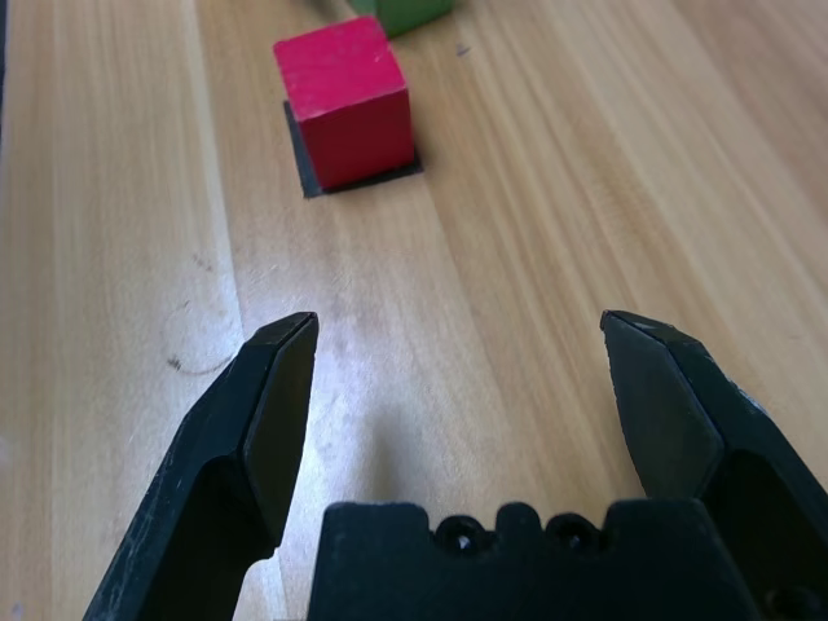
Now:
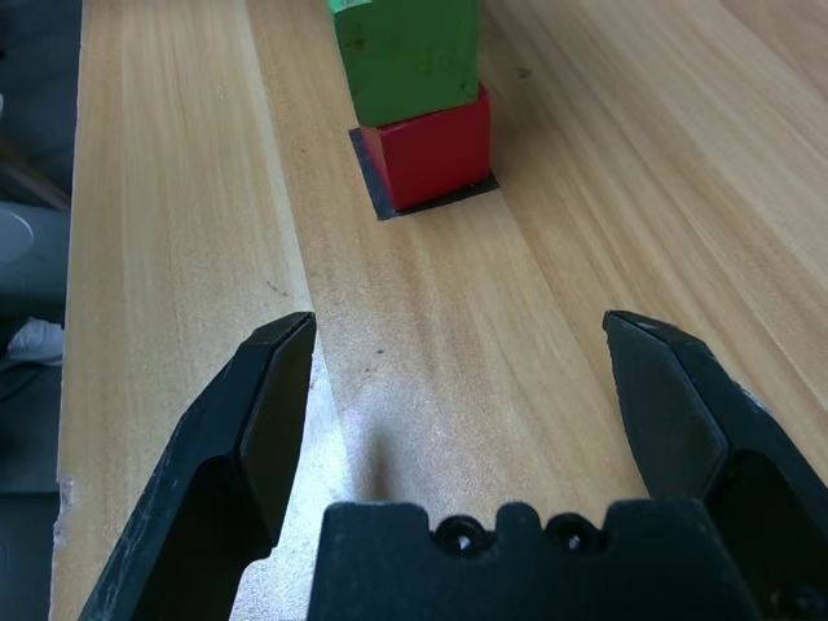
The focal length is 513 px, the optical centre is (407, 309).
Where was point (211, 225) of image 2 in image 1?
[142, 195]
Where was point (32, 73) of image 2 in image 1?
out of view
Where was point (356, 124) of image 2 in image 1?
[287, 98]
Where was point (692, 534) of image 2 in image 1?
on the gripper
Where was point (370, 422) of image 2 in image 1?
hidden
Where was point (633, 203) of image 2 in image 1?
[547, 194]
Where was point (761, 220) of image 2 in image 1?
[661, 218]
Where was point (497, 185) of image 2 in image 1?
[421, 169]
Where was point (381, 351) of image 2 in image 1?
hidden
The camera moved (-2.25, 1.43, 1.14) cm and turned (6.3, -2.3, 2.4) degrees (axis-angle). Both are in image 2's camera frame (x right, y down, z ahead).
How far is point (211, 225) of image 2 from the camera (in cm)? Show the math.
In image 1: (142, 195)
Lens distortion: small
Corrected for the turn = (142, 195) rotated by (-6.3, 2.3, -2.4) degrees = (169, 265)
Disparity in x = 169 - 211 = -42 px
Pixels from centre = 169 - 407 = -238 px
Depth = (focal length * move right - pixels from centre * move ahead) / disparity = (513 * (-2.25) - (-238) * 1.14) / (-42) = (-1154.25 - (-271.32)) / (-42) = -882.93 / (-42) = 21.0 cm
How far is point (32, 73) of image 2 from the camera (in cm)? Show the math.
In image 1: out of view, so can't triangulate
Estimated depth: about 156.5 cm
